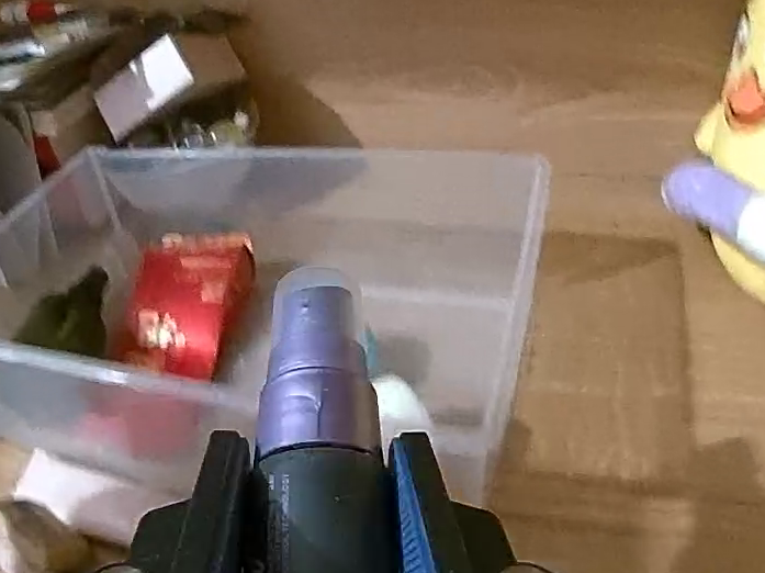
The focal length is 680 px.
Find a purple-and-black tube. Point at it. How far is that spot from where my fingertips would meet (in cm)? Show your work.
Where the fingertips would meet: at (317, 472), depth ≈ 12.9 cm
Purple-and-black tube: at (321, 527), depth ≈ 9.8 cm
Ahead = object depth − fingertip depth = 9.8 − 12.9 = -3.1 cm
Right of the fingertips ≈ 0.0 cm
Down from the fingertips ≈ 0.0 cm
Total distance = √(ahead² + right² + down²) = √((-3.1)² + 0.0² + 0.0²) = 3.1 cm
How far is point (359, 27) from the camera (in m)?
0.402
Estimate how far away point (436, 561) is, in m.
0.082
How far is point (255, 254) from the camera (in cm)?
37.7
